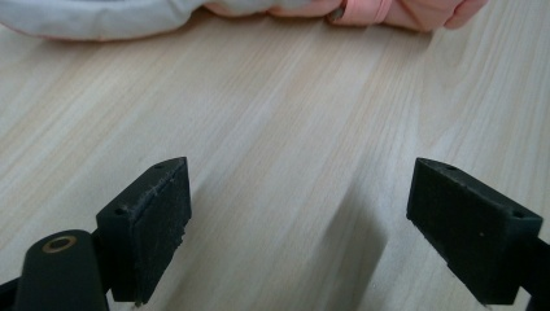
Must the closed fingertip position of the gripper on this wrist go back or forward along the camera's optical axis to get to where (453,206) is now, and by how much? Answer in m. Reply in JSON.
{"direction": "back", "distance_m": 0.038}

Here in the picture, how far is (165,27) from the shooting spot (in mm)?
122

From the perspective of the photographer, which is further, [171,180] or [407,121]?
[407,121]

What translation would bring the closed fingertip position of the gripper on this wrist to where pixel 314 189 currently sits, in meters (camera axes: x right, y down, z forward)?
(0.007, 0.006, 0.002)

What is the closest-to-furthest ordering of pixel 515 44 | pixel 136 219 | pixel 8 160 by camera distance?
pixel 136 219
pixel 8 160
pixel 515 44

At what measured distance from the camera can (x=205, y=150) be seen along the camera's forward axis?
0.12m

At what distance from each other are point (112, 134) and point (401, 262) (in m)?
0.13

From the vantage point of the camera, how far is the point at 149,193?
6.7 centimetres

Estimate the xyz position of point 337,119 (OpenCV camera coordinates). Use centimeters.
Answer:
(2.8, -1.6, 12.8)

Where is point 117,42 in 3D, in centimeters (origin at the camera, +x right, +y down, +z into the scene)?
(-7.3, -5.2, 12.9)

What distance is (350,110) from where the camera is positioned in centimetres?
13.0

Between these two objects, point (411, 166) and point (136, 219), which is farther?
point (411, 166)

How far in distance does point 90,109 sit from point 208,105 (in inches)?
1.90

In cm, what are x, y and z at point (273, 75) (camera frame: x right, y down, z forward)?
(-0.1, -3.8, 13.2)

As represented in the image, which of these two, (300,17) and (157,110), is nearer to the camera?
(157,110)

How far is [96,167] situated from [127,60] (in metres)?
0.05

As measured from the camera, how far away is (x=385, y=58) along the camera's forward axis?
144 millimetres

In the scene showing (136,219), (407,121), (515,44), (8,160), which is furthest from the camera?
(515,44)

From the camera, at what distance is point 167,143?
115 mm

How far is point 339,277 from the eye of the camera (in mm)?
105

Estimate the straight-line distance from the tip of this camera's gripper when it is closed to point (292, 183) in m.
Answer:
0.005

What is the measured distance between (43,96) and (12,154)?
2.6cm

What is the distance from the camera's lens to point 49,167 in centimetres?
10.6

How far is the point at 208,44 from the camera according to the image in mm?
134

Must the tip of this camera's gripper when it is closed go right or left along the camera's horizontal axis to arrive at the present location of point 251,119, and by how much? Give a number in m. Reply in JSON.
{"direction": "left", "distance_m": 0.020}

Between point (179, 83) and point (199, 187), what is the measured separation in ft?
0.16

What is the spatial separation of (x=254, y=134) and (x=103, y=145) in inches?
2.40
